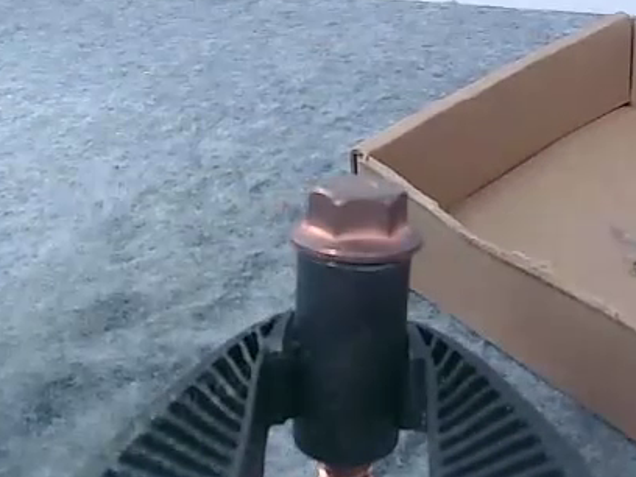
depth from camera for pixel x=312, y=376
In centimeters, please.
Around 10.8cm.

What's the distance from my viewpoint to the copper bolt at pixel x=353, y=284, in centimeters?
Around 10.0cm.

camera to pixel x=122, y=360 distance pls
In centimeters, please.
Around 21.8cm.

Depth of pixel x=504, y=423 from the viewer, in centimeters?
Around 9.2cm.

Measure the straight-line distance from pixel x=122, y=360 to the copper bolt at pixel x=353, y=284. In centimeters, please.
Around 13.7cm.

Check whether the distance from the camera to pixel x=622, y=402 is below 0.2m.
Yes.

